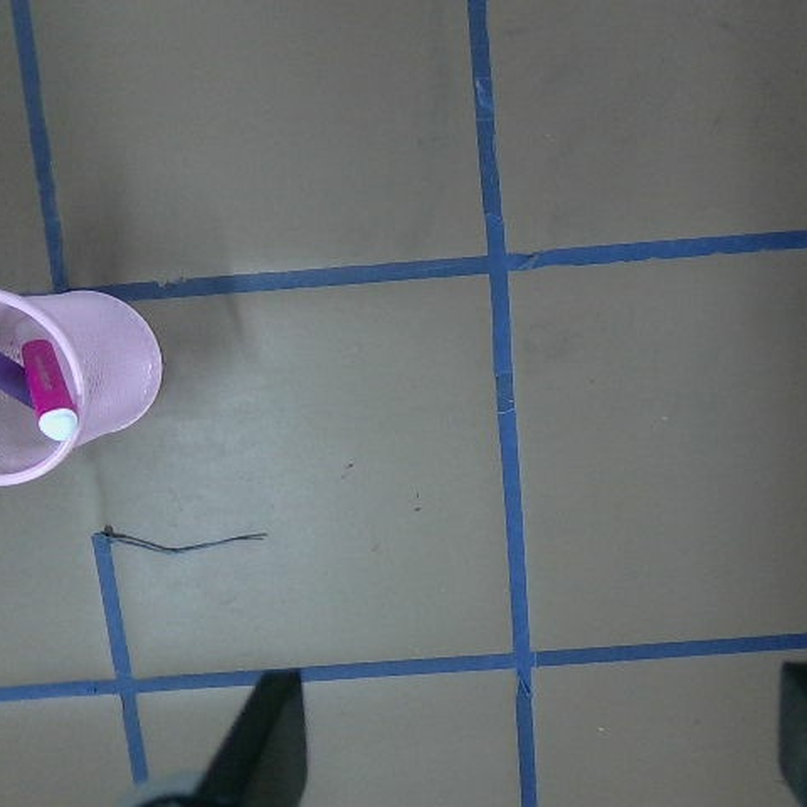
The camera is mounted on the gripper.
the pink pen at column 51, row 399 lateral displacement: 199 mm to the left.
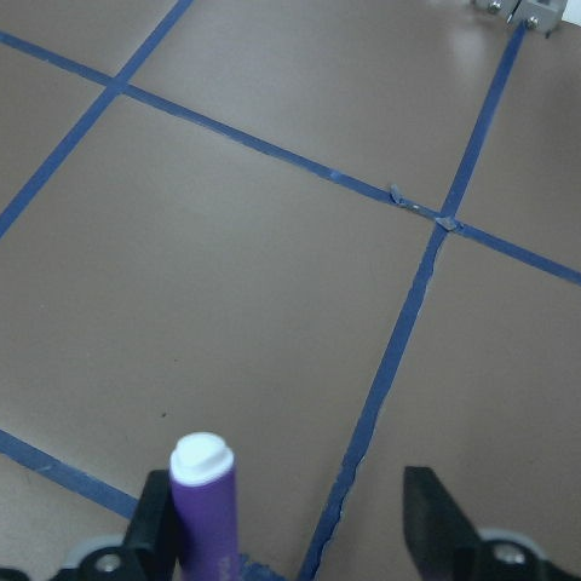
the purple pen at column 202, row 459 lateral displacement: 23 mm to the left.
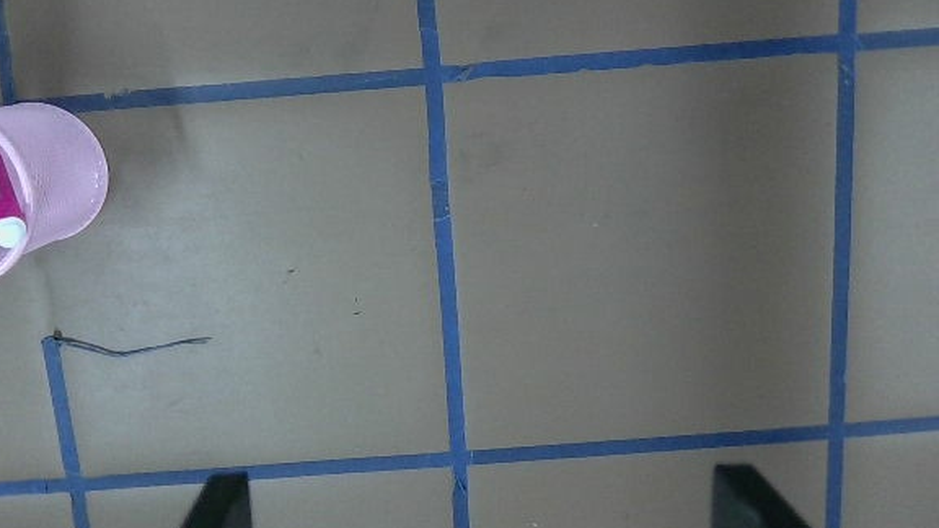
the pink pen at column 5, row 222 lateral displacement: 197 mm to the left.
